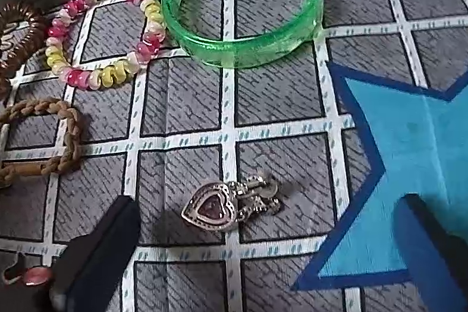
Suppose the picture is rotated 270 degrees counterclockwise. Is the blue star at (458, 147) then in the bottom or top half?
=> bottom
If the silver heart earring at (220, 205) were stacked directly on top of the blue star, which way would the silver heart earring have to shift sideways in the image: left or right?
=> right
